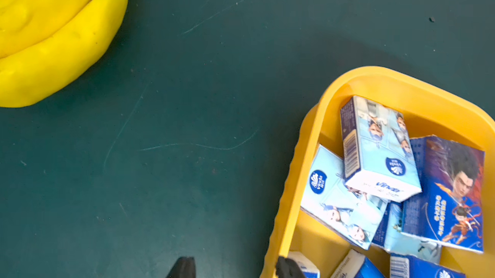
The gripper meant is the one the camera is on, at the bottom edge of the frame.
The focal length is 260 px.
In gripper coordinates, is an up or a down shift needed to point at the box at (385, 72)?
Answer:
Go up.
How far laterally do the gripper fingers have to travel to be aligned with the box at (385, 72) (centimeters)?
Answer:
Should be 11.4 centimeters right.
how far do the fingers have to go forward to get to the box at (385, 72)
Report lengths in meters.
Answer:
That'd be 0.133 meters.
